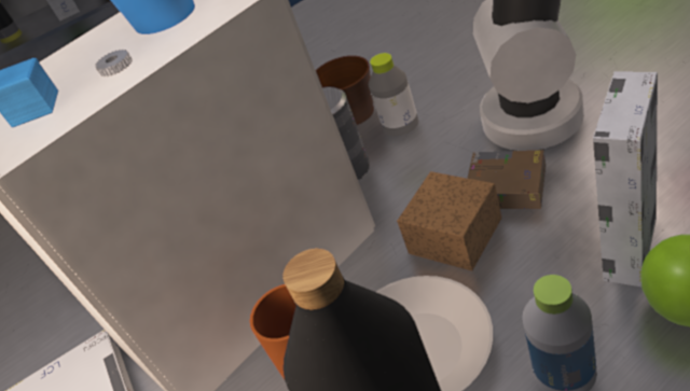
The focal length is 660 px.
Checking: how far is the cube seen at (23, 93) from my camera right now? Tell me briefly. Roughly 53 centimeters.
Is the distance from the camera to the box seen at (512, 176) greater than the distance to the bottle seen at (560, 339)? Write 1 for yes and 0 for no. 1
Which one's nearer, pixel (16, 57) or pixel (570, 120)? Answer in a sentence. It's pixel (570, 120).
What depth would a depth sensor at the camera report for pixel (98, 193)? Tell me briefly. Maybe 55 centimeters.
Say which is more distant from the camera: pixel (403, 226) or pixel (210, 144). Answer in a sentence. Pixel (403, 226) sits farther back.
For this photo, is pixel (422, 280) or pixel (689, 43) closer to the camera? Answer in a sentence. Pixel (422, 280) is closer to the camera.
